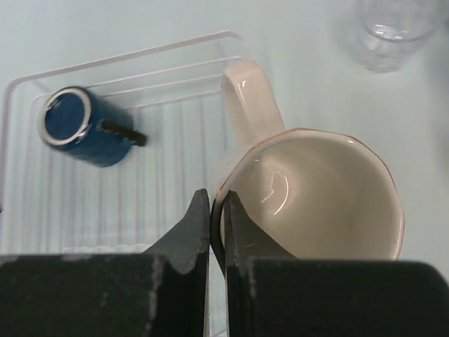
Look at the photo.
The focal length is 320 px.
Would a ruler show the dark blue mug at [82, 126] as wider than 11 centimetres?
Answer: no
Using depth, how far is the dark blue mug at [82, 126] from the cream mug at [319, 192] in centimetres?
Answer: about 29.1 centimetres
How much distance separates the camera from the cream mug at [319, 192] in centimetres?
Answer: about 17.2 centimetres
